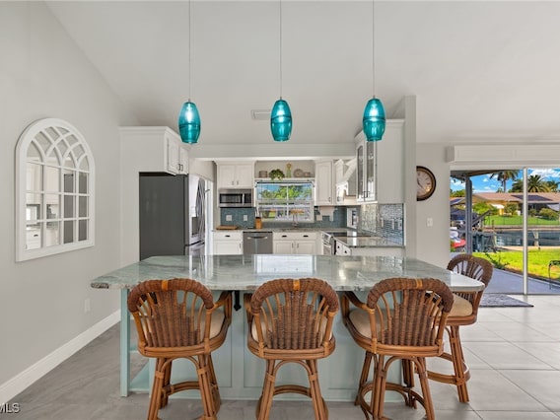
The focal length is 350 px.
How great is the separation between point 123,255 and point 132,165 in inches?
42.1

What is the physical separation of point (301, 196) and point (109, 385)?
463cm

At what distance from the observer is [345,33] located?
3181 mm

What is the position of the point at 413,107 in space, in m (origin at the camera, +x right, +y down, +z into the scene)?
(1.49, -1.14, 3.93)

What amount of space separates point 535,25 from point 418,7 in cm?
107

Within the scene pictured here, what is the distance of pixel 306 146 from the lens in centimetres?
502

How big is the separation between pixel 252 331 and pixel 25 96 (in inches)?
91.8

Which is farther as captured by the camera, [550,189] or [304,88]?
[550,189]

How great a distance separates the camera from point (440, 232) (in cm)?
513

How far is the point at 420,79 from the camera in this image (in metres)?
3.68

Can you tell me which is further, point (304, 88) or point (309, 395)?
point (304, 88)

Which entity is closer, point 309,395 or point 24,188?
point 309,395

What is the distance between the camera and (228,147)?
4975 mm

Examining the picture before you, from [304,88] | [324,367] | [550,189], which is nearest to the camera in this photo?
[324,367]

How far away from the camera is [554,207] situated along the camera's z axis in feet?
17.1

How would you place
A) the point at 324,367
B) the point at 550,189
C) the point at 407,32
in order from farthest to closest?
the point at 550,189 > the point at 407,32 > the point at 324,367

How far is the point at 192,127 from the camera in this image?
7.79 feet

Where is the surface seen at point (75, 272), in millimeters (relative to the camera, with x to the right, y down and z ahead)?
(-1848, 564, 3047)

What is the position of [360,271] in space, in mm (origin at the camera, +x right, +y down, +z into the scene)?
(530, 409, 2313)

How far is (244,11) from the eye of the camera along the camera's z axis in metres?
2.95

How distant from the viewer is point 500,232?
5270mm

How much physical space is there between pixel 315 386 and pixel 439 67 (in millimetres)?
3215

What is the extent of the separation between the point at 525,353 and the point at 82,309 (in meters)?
4.00
